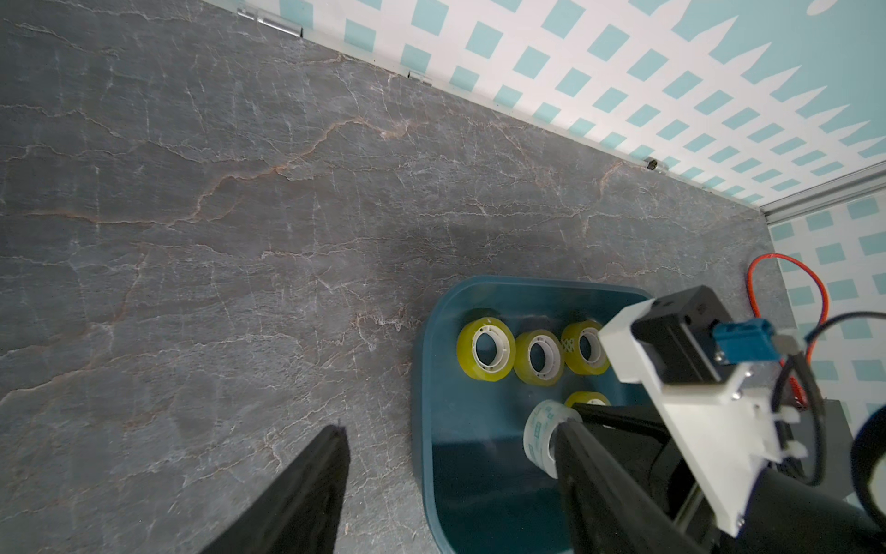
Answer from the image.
fingertips to the yellow tape roll @ 542,377 under 90 millimeters?

No.

